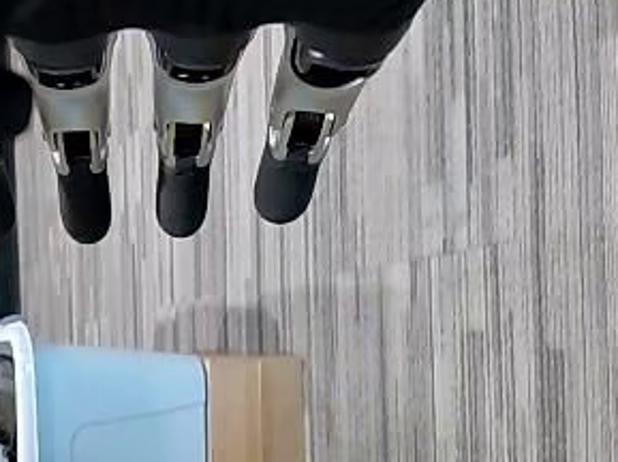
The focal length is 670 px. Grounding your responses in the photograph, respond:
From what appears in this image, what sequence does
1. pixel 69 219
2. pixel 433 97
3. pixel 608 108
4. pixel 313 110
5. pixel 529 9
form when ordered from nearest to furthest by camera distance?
pixel 313 110
pixel 69 219
pixel 608 108
pixel 529 9
pixel 433 97

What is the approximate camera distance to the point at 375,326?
0.832 meters

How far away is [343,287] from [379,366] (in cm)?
11.2

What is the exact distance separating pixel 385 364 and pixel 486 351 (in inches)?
5.14

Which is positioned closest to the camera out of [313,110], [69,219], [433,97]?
[313,110]

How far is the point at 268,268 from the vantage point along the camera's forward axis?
39.12 inches

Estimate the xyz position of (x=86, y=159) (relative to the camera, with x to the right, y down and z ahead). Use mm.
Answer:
(-53, -18, 159)

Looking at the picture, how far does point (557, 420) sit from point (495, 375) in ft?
0.230

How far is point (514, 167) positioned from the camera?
0.715m

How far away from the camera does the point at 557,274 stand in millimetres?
677

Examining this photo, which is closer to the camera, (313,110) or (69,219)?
(313,110)

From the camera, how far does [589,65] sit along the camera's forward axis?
669mm

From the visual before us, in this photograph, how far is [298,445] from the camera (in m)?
0.911

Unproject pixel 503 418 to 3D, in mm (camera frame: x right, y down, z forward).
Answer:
(188, 186, 703)

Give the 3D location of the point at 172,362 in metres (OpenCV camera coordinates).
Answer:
(-0.167, 0.163, 0.819)

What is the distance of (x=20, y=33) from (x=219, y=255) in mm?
998

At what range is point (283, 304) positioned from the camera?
96.4 cm

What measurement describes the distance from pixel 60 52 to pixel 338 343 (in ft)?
2.561

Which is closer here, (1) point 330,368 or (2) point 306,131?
(2) point 306,131

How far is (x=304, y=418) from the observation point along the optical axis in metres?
0.920

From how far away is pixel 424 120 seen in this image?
799 mm

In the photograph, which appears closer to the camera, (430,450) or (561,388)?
(561,388)

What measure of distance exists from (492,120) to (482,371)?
246mm
